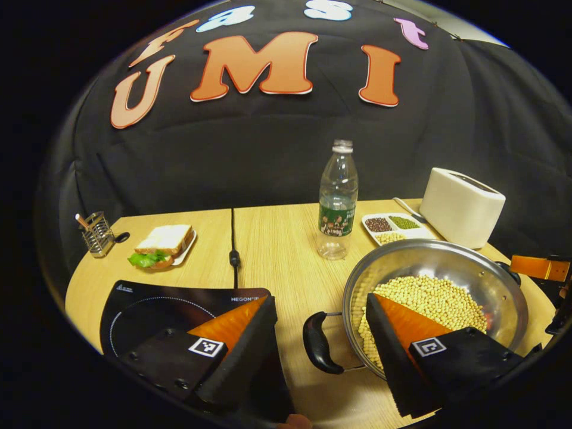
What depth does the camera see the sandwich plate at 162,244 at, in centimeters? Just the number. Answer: 32
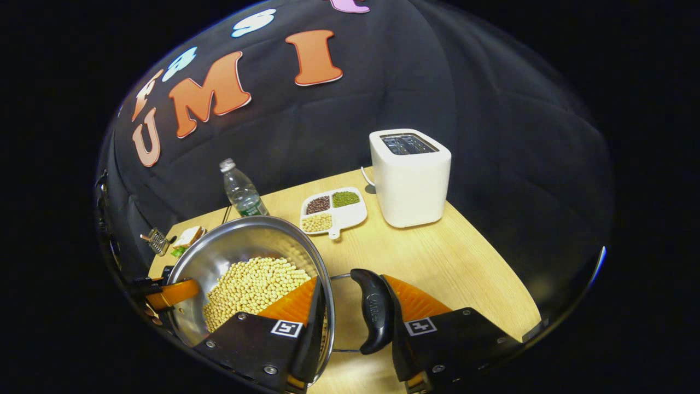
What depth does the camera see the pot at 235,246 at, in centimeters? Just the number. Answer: 23
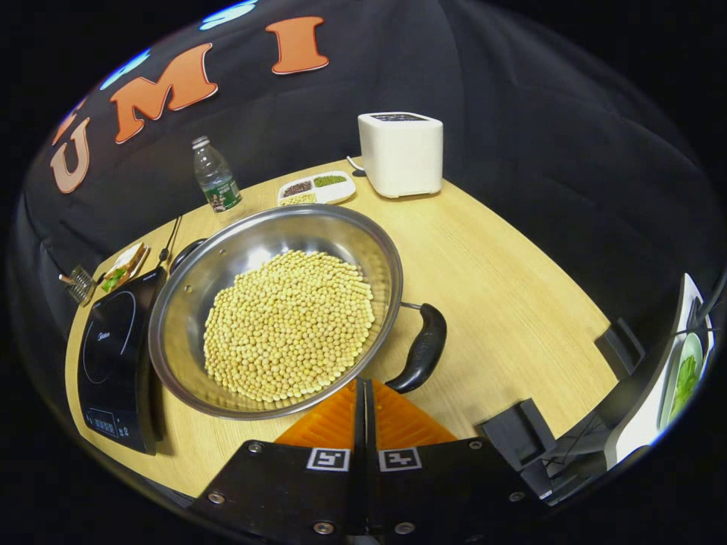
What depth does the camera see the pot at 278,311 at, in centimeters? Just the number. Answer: 25
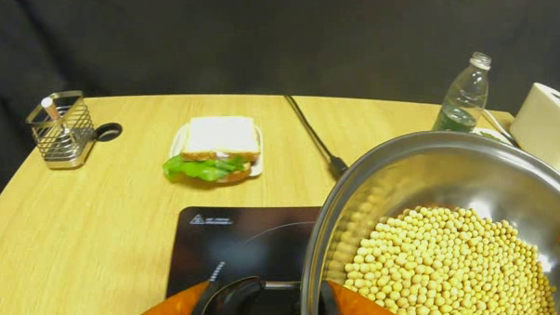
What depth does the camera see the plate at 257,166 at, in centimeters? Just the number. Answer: 41
